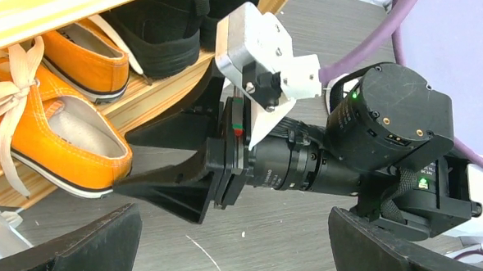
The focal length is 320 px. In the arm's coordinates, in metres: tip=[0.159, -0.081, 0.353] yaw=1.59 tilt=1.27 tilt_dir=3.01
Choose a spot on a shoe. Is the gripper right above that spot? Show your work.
Shoe: at (40, 124)
Where the gripper would land: (127, 263)
Error right in the picture: about -0.106 m
Error up in the picture: about 0.089 m
Picture right, in the arm's axes = (cos(yaw), sin(yaw)) = (cos(1.59), sin(1.59)) = (-0.019, 1.000)
Picture up, in the arm's axes = (-sin(yaw), cos(yaw)) = (-1.000, -0.019)
Move = error right * picture right + error up * picture up = -0.106 * (-0.019, 1.000) + 0.089 * (-1.000, -0.019) = (-0.087, -0.108) m
Target = tip + move = (0.159, -0.081) + (-0.087, -0.108) = (0.072, -0.189) m
Length of the move = sqrt((-0.087)^2 + (-0.108)^2) = 0.139 m
Lined up (within 0.02 m)? 0.139 >= 0.02, so no
